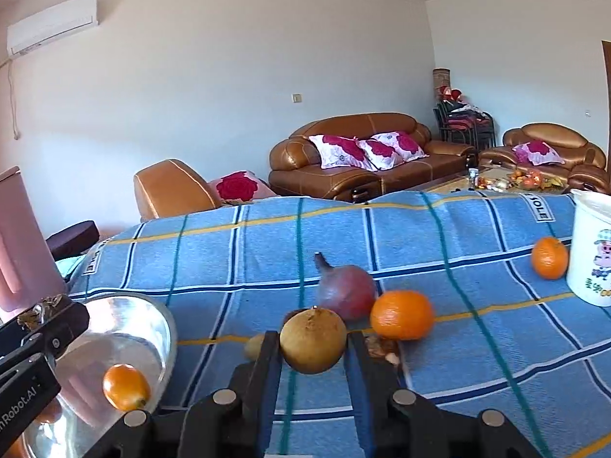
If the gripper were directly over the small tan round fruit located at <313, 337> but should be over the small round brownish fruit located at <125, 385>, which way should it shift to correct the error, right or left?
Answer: Left.
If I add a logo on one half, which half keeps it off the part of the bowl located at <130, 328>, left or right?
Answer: Right.
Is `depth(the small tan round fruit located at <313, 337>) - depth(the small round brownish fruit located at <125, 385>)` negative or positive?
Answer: Negative.
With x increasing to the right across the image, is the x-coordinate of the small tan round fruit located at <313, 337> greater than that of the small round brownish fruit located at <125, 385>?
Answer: Yes.
